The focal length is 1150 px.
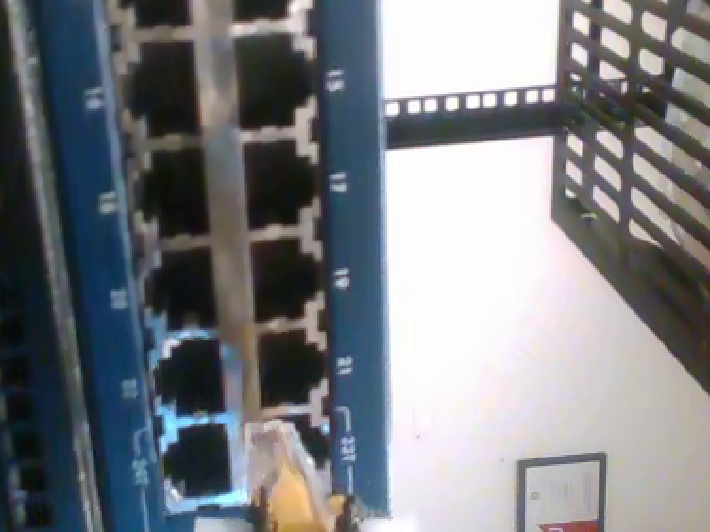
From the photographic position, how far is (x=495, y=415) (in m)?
4.48

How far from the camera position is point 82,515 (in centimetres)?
15.9

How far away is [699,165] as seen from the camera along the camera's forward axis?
16.88 inches

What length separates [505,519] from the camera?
4.70m

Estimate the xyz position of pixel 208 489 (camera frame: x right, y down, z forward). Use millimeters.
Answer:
(-22, 34, 172)

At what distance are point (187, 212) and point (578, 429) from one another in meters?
4.52

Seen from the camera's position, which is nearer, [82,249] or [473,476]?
[82,249]

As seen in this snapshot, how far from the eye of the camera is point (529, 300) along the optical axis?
425.7 cm

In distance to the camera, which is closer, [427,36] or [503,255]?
[427,36]

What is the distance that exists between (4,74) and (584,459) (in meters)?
4.68

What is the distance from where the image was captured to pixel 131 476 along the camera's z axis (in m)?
0.17

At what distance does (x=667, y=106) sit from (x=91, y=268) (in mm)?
345

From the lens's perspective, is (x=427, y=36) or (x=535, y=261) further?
(x=535, y=261)

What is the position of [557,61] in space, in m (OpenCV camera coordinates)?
(0.104, -0.105, 0.602)

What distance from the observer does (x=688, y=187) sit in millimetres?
439

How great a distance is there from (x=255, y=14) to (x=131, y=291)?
4.1cm

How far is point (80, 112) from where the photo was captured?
14.7cm
